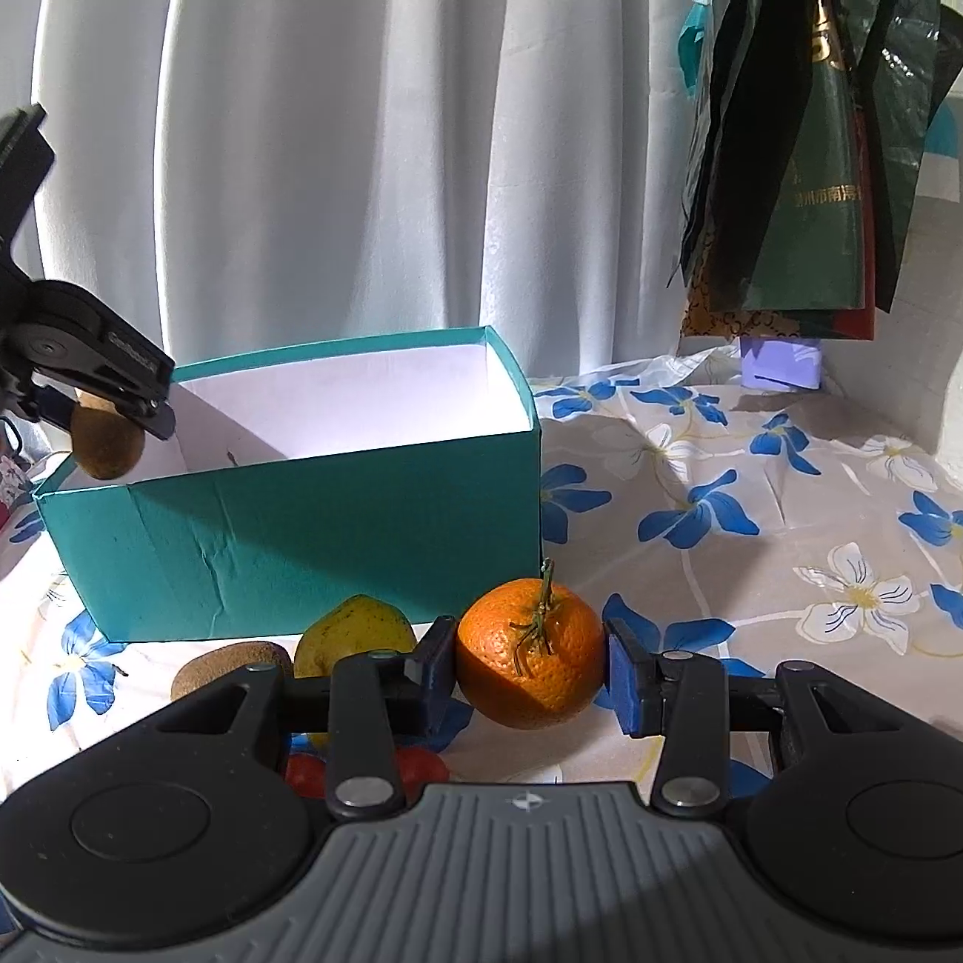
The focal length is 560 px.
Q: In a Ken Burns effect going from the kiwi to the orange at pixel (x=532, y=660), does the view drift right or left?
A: Right.
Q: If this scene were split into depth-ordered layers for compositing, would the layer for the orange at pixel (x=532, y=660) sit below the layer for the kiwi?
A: No.
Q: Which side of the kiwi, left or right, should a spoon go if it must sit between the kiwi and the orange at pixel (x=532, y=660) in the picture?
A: Right.
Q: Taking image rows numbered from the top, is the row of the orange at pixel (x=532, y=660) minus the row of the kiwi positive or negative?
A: Positive.
